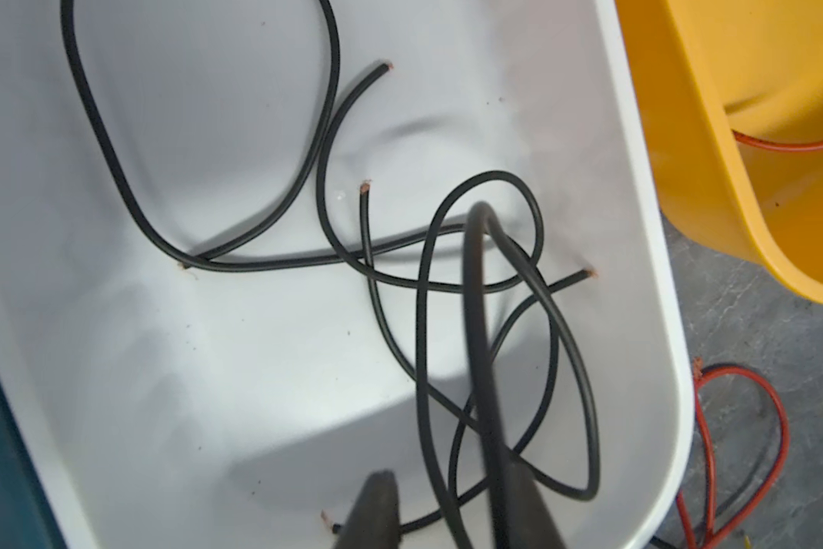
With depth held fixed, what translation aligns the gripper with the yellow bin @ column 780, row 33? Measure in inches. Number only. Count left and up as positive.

[-6.0, 1.9]

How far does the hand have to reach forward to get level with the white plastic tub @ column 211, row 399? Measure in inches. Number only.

2.9

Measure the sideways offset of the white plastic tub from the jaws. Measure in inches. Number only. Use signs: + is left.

3.1

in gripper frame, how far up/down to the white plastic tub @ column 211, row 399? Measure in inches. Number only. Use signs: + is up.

-2.0

